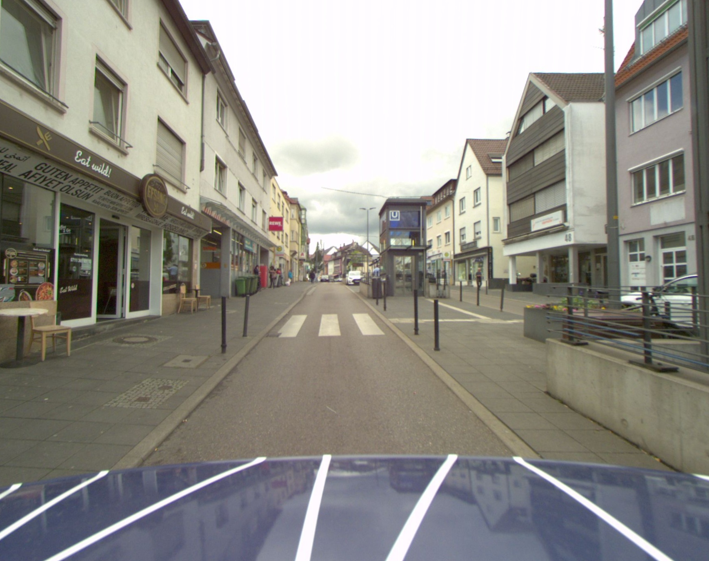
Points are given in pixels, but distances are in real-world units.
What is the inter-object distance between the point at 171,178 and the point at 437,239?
37.0 meters

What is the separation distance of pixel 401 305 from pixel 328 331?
21.4ft

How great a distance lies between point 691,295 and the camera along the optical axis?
774cm

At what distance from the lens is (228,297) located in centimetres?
1720

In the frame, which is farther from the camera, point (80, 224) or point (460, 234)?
point (460, 234)

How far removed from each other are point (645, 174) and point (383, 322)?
13.0 meters

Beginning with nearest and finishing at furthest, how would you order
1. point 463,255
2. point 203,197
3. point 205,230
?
1. point 205,230
2. point 203,197
3. point 463,255

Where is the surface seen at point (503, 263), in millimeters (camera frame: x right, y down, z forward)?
(11717, -1358, 30682)

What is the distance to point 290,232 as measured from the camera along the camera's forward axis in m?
43.1

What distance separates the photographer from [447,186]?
1655 inches

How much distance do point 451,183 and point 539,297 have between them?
22472 mm

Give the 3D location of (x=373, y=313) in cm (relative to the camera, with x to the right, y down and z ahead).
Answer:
(60, 112, 1304)

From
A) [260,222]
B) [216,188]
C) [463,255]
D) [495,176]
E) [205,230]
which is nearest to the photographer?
[205,230]

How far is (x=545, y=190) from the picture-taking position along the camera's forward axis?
22.9 metres

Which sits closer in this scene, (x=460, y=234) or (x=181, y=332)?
(x=181, y=332)

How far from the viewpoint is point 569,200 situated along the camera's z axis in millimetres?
20414

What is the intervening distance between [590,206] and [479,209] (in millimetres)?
12807

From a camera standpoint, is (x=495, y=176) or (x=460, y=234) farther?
(x=460, y=234)

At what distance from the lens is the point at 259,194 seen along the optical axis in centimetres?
2391

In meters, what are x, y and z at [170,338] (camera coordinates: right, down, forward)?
(-4.10, 1.27, 7.99)

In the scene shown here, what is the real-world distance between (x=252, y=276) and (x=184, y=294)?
30.6 feet

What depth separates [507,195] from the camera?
27.4m

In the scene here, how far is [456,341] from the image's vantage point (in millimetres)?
8061
